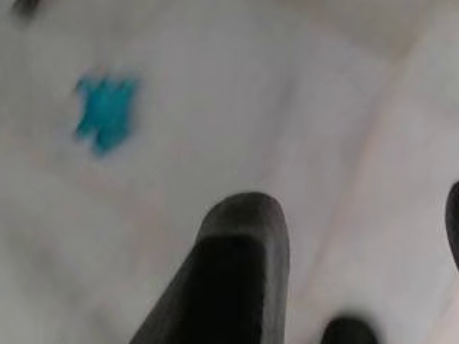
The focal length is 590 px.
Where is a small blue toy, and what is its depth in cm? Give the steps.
Pixel: (106, 121)
Opposite edges: (107, 76), (107, 153)
Apparent span = 153 − 76 = 77 px
Actual span ≈ 9.1 cm
Distance = focal length × actual span / apparent span = 590 × 9.1 / 77 = 69.7 cm
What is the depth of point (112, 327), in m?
0.65
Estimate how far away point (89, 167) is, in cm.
67.5
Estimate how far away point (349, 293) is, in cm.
64.2
